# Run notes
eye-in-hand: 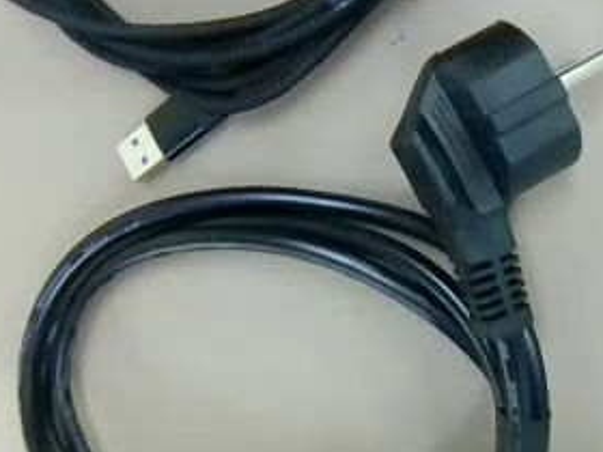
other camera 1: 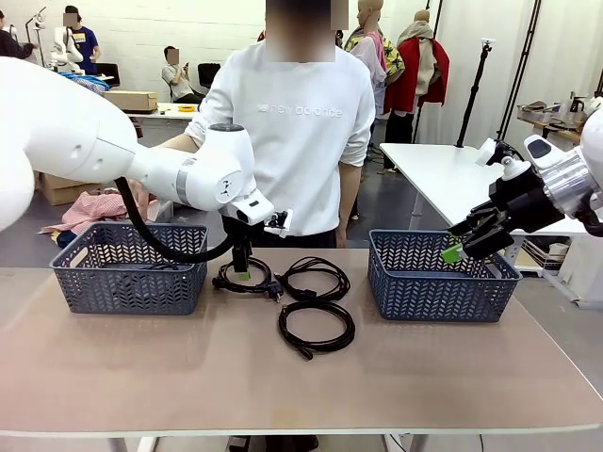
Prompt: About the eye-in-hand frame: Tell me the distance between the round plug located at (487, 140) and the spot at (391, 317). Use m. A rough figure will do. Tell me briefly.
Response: Best guess: 0.07 m.

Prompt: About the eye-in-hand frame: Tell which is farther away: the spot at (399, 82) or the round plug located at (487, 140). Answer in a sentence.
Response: The spot at (399, 82) is deeper.

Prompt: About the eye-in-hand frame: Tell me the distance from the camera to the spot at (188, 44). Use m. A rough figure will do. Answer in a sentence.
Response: The depth is 0.20 m.

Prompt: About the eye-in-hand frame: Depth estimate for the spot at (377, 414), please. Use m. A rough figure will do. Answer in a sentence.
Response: The camera is 0.22 m from the spot at (377, 414).

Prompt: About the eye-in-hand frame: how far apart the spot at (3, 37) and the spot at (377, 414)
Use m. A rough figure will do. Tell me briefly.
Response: Close to 0.16 m.

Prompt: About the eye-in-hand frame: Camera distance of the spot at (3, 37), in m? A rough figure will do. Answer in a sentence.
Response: It's about 0.22 m away.

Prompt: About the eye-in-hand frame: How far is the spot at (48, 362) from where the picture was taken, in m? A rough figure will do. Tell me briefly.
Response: Estimated at 0.23 m.

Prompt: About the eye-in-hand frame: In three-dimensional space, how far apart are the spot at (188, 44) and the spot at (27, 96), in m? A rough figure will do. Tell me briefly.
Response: Approximately 0.06 m.

